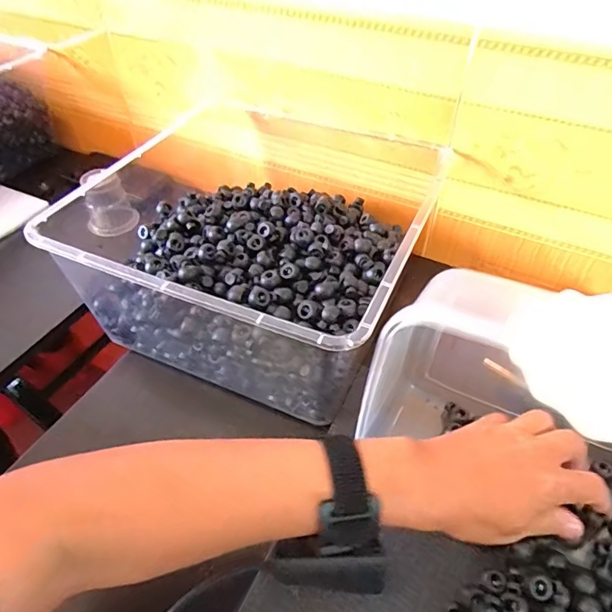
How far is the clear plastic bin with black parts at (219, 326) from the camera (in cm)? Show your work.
Edge pixels: (29, 220), (363, 356)
True size: about 36.9 cm
Apparent size = sqrt((363 - 29)^2 + (356 - 220)^2) = 361 px
Focal length: about 480 px
Distance = focal length * true size / apparent size = 480 * 36.9 / 361 = 49.1 cm
